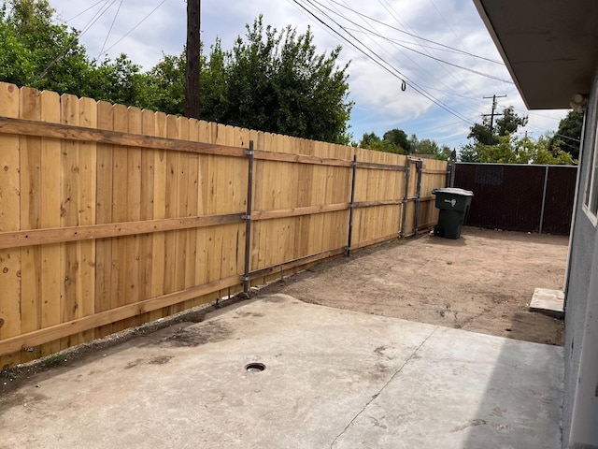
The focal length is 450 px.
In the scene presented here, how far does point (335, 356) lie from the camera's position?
12.5 ft

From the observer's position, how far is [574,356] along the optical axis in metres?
2.53

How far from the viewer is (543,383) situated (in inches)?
137

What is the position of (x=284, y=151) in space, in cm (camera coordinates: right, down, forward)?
(-20, -100, 618)

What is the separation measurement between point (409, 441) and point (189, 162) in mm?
3223

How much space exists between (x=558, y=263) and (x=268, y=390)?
820 cm

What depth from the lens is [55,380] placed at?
3.14 meters

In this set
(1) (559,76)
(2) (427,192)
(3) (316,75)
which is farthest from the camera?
(3) (316,75)

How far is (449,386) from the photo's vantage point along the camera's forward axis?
11.0 ft

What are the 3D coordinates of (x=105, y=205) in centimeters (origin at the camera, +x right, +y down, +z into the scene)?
(-161, -16, 374)

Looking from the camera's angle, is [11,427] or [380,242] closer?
[11,427]

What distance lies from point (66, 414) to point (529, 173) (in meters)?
14.0

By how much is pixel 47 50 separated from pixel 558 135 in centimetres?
3433

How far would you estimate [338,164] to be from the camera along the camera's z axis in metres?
7.66

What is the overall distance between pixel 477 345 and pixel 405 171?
7149 millimetres

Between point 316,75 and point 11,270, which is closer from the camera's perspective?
point 11,270

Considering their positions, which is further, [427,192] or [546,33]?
[427,192]

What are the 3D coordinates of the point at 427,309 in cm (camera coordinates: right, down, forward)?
(156, 103, 550)

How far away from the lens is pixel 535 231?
13.7 metres

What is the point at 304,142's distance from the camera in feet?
21.7

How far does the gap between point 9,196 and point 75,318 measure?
1.09 metres

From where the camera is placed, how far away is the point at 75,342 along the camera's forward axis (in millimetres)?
3660

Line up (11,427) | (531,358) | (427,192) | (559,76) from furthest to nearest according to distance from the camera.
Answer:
(427,192), (559,76), (531,358), (11,427)
